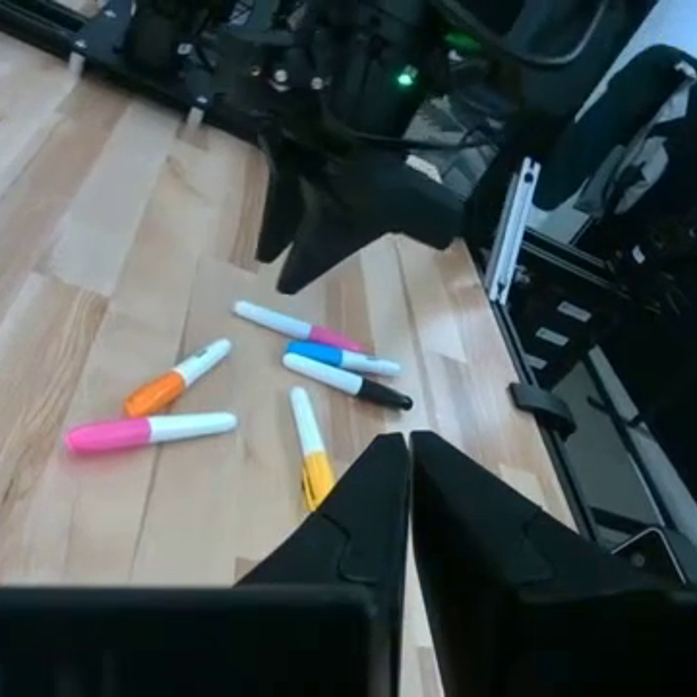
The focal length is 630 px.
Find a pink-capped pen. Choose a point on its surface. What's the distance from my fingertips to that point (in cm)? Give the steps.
Where the fingertips would meet: pixel (412, 464), depth ≈ 11.0 cm
Pink-capped pen: pixel (121, 434), depth ≈ 28.4 cm
Ahead = object depth - fingertip depth = 28.4 - 11.0 = 17.4 cm
Right of the fingertips ≈ -11.6 cm
Down from the fingertips ≈ 1.7 cm
Distance = sqrt(ahead^2 + right^2 + down^2) = sqrt(17.4^2 + (-11.6)^2 + 1.7^2) = 21.0 cm
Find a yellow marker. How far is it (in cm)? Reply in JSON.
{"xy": [318, 473], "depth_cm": 32.8}
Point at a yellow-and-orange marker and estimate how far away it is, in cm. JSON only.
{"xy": [159, 393], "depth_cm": 31.5}
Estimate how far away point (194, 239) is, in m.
0.444
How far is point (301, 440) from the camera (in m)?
0.344
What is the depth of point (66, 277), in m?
0.356
